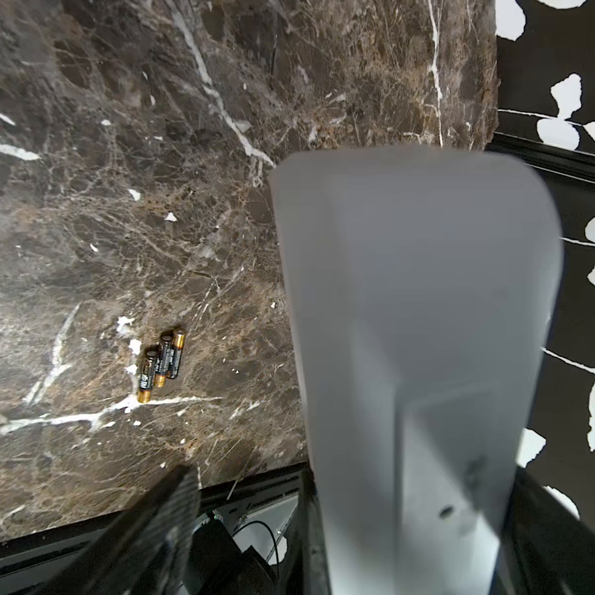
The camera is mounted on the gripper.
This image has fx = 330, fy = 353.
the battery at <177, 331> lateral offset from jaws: 135 mm left
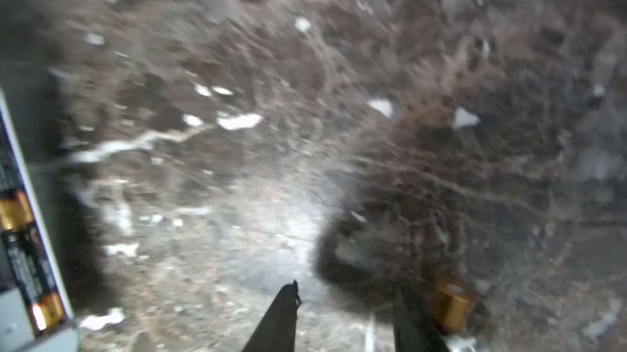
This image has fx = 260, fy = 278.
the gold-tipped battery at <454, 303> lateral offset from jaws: 41 mm right
